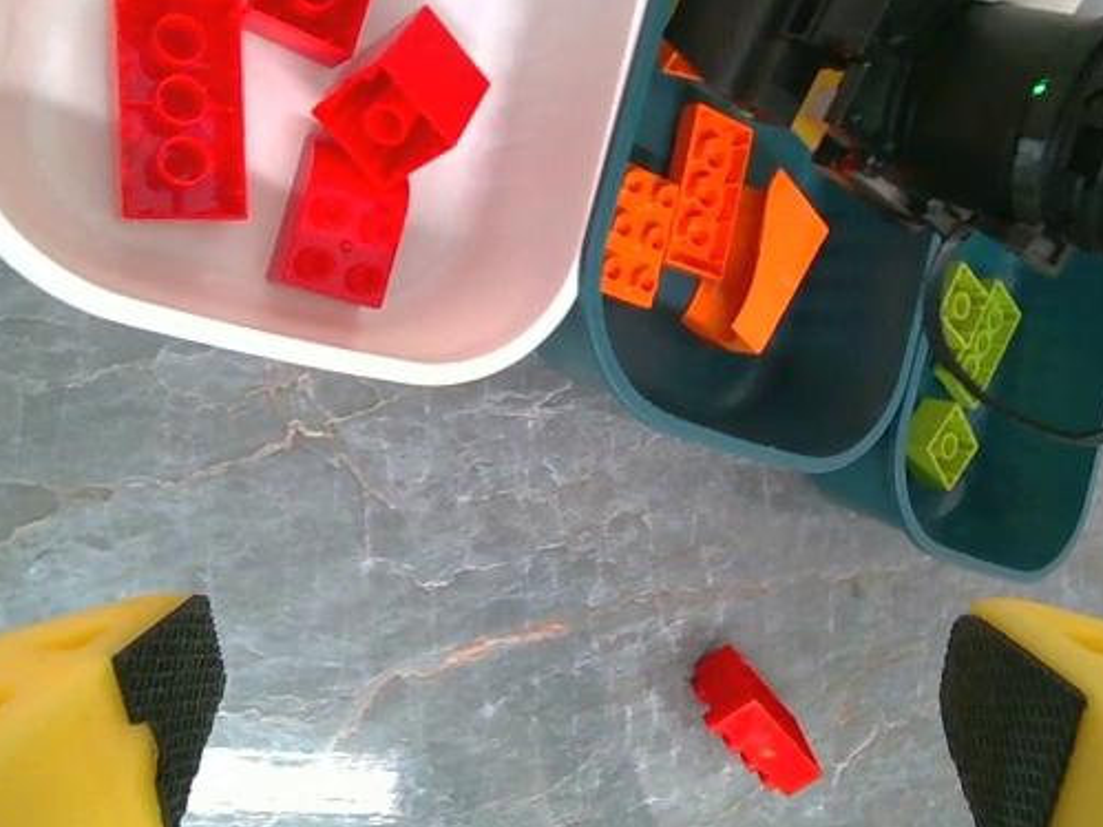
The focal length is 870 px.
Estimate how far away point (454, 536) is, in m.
0.309
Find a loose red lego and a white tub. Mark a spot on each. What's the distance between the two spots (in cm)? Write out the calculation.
Loose red lego: pixel (754, 719), depth: about 35.2 cm
White tub: pixel (540, 113), depth: about 28.1 cm
Offset across the image: about 24.5 cm
Depth offset = 35.2 - 28.1 = 7.1 cm
Straight-line distance = sqrt(offset across the image^2 + depth offset^2) = sqrt(24.5^2 + 7.1^2) = 25.5 cm
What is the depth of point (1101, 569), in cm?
57.8
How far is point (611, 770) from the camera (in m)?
0.354
